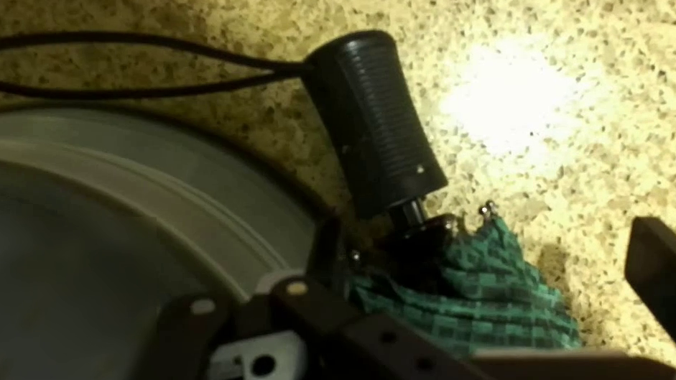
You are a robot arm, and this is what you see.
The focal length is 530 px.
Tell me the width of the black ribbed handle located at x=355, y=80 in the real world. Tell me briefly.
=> I'd say 1.2 inches.
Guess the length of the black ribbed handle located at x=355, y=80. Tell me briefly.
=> It comes to about 2.2 inches.
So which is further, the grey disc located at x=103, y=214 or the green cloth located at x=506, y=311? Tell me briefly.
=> The farther one is the green cloth.
